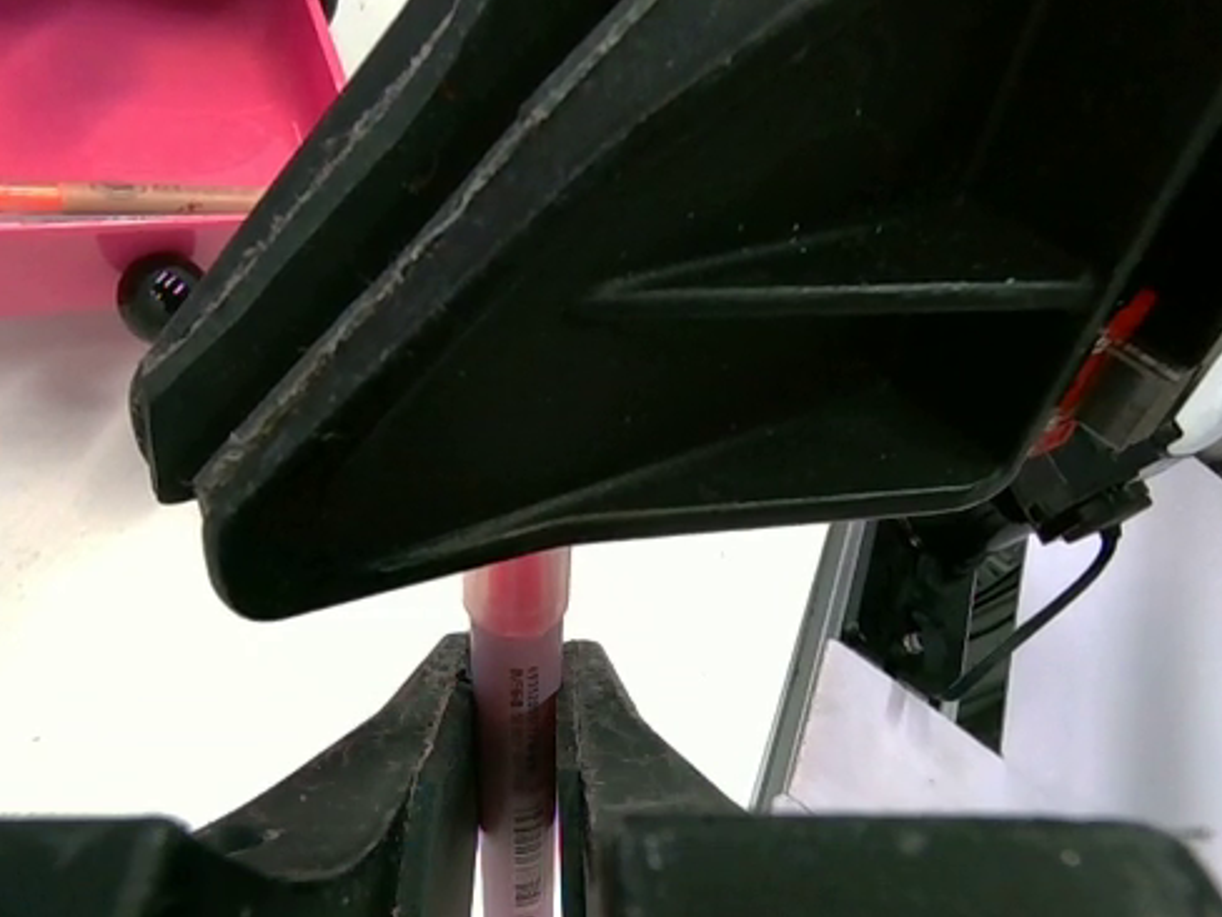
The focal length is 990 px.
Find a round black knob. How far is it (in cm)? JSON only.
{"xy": [154, 289], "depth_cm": 30.9}
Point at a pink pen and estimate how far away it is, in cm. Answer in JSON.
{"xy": [514, 597], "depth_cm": 11.2}
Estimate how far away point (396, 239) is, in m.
0.089
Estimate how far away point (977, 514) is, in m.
0.508
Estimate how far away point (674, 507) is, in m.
0.100
